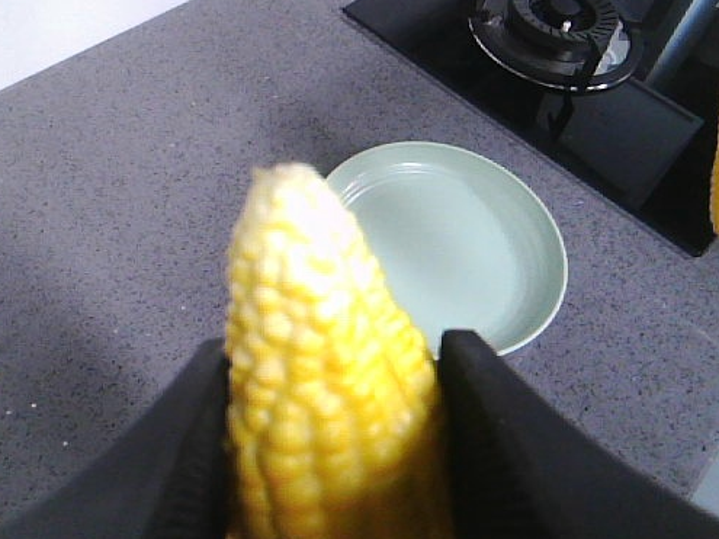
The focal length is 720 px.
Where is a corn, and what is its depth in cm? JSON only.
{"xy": [337, 436], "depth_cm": 9.6}
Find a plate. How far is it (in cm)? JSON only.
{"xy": [465, 243], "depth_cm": 56.8}
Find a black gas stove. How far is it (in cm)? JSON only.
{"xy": [578, 15], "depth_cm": 72.4}
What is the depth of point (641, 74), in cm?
72.2
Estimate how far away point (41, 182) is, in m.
0.56
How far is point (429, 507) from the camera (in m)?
0.10
